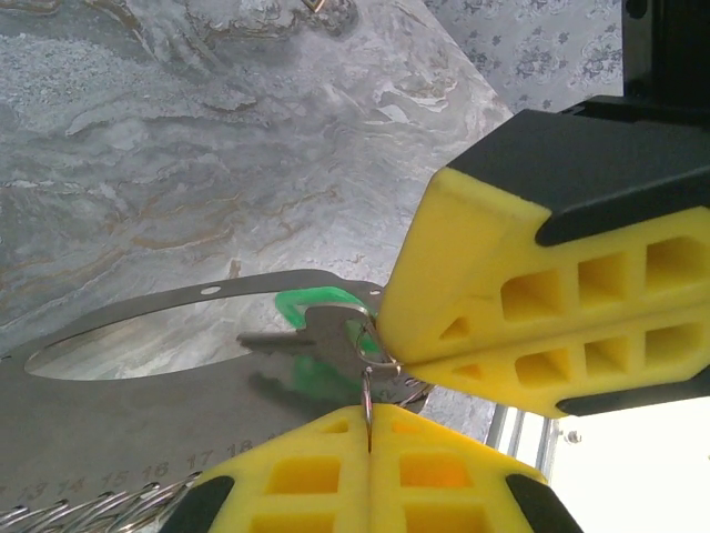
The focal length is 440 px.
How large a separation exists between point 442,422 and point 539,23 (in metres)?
0.54

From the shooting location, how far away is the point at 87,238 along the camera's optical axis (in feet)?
0.63

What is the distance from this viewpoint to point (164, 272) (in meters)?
0.21

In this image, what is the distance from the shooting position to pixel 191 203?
0.23m

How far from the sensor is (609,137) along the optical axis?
8.0cm

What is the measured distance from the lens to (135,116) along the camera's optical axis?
0.23 meters

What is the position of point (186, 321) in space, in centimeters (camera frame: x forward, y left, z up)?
(20.6, 8.2, -2.6)

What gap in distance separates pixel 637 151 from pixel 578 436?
352 mm

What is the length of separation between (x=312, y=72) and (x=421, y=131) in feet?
0.39

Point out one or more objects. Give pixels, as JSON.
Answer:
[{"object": "green-headed key", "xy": [291, 304]}, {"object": "keyring", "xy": [367, 389]}, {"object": "flat metal plate", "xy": [133, 411]}]

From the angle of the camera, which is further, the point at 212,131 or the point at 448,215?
the point at 212,131

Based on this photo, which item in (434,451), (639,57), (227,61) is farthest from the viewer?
(227,61)

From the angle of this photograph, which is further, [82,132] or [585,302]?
[82,132]

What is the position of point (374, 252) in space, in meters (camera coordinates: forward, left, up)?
(0.302, -0.010, 0.010)

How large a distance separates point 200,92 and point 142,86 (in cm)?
3.4

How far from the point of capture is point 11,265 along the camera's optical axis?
0.565 ft

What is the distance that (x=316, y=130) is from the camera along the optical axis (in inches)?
12.48

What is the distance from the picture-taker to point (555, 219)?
0.07 metres
